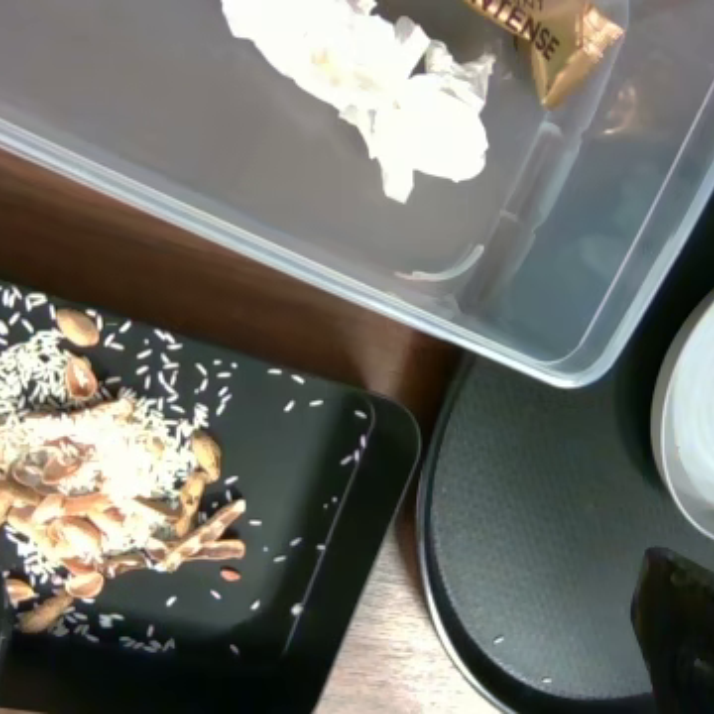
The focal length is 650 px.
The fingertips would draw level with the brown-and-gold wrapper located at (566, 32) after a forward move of 24.4cm.
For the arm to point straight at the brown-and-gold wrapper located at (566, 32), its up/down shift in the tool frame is 7.7cm up.
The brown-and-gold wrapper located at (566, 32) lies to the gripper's right.
